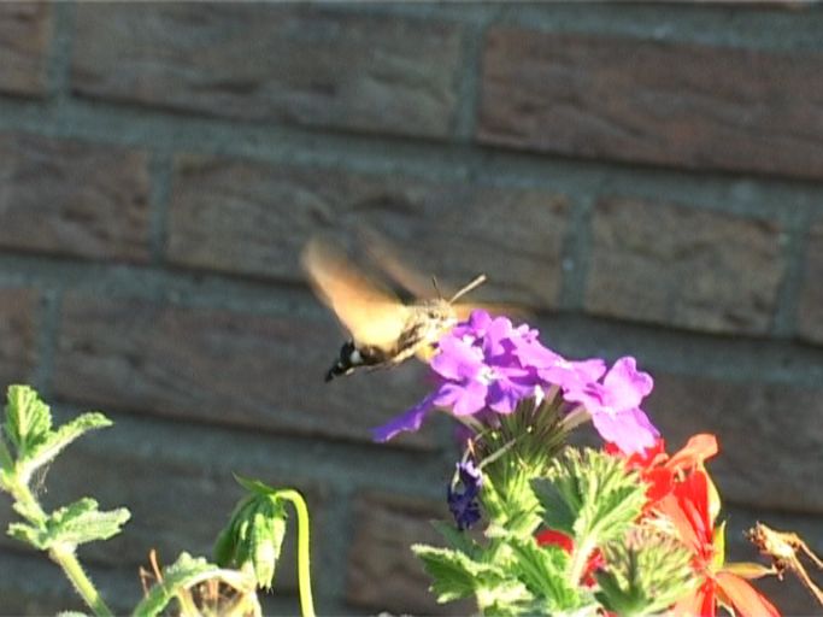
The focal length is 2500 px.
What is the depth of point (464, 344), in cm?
64.3
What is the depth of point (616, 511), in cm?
58.2
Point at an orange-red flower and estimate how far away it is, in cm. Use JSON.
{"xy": [707, 551], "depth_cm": 64.5}
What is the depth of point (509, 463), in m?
0.643
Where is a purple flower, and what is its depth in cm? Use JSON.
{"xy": [523, 374], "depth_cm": 62.2}
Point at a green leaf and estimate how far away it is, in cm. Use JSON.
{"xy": [72, 526], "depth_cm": 60.9}
